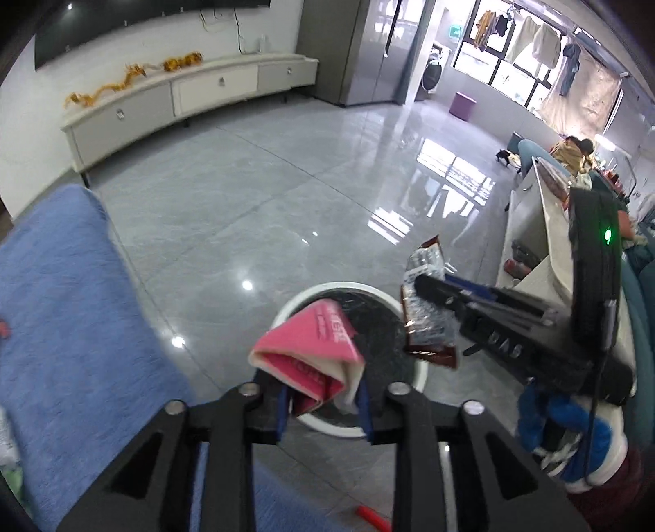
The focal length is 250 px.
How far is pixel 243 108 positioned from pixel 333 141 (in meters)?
0.771

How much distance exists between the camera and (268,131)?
1221 millimetres

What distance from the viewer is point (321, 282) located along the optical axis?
28.10 inches

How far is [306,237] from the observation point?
0.801m

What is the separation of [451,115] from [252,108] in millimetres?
2600

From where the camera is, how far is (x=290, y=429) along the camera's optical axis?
0.483 metres

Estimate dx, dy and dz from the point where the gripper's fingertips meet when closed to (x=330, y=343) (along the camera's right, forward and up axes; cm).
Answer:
(0.3, -3.7, 0.9)

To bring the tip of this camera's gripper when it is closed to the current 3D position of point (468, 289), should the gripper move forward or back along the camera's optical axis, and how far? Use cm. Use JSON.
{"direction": "forward", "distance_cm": 4.5}

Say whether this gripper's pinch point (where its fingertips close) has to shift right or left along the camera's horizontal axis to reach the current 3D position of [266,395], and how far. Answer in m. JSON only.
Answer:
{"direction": "left", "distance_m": 0.021}

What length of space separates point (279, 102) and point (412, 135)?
1021 mm

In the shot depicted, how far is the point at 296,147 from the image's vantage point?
1143mm

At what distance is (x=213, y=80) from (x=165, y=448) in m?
1.609

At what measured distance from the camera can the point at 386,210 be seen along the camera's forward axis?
953 mm

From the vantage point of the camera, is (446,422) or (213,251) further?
(213,251)

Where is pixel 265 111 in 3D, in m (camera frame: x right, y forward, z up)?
(-0.390, 1.400, 1.100)

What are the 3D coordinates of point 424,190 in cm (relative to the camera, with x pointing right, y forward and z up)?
(49.2, 111.0, 41.4)

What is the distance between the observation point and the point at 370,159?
1185 millimetres

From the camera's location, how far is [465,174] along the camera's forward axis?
1375 millimetres

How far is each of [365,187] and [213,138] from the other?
2.826ft

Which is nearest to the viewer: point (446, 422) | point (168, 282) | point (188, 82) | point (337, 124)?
point (446, 422)

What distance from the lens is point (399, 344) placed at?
1.325 ft

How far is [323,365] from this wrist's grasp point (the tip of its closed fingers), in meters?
0.042

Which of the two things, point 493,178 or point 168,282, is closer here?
point 168,282

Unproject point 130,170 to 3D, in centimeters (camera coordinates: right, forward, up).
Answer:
(-96.9, 90.3, 52.9)

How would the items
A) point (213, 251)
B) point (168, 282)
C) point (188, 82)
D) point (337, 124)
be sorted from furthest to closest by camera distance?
point (337, 124), point (188, 82), point (213, 251), point (168, 282)

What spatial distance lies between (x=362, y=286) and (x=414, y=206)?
0.747 metres

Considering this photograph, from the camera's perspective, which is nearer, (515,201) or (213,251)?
(213,251)
